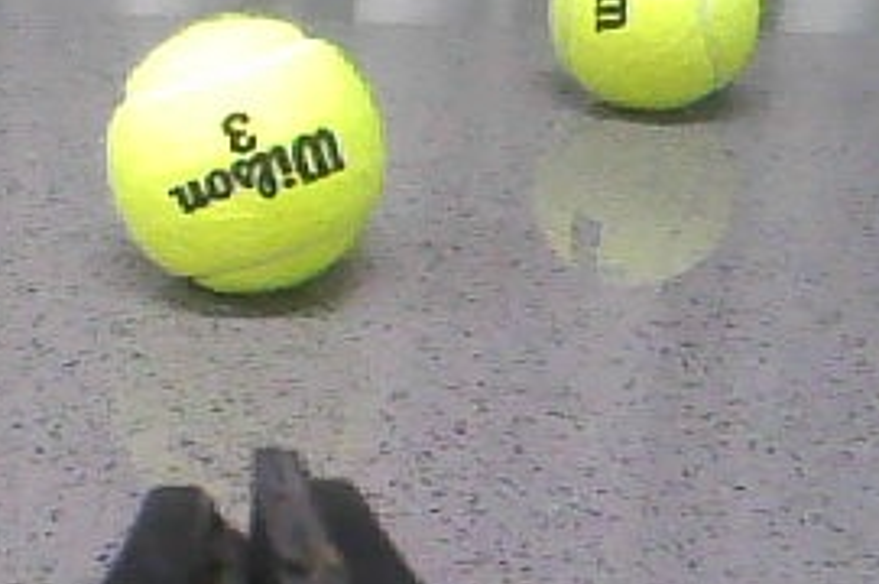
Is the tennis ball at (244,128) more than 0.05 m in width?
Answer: Yes
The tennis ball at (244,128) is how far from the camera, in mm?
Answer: 364 mm
